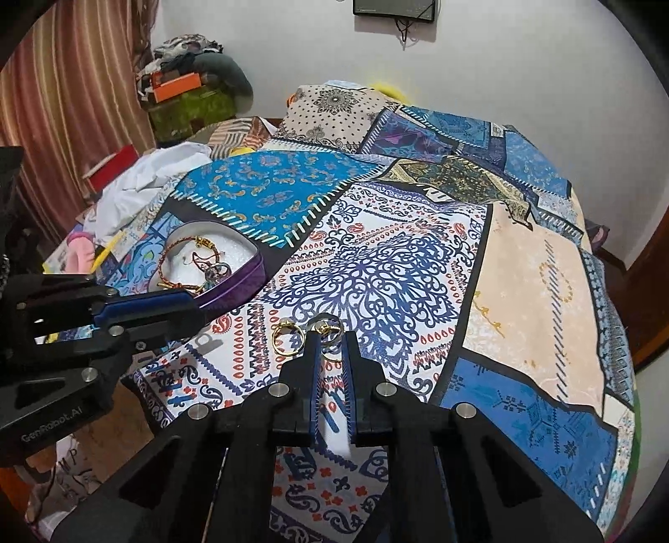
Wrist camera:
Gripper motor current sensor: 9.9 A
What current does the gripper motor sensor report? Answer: The gripper motor sensor reports 9.9 A.
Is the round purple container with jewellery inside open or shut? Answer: Open, with no lid on
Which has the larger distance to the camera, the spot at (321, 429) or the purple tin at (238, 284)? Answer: The purple tin at (238, 284)
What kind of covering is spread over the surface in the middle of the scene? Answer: It is a colourful patchwork-patterned cloth with mostly blue and white designs.
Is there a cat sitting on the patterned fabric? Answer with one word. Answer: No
